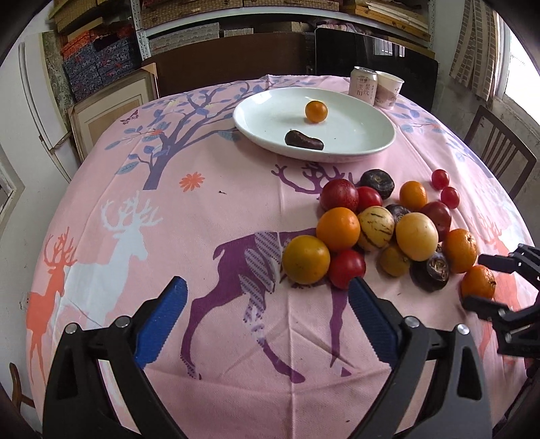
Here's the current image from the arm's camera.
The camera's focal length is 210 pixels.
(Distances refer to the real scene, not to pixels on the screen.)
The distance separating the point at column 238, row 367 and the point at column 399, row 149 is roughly 14.4 in.
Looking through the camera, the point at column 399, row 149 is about 11.0 in away.
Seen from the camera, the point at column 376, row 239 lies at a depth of 6.1 in.
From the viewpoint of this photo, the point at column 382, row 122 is 11.1 in away.
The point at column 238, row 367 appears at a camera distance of 4.9 in.
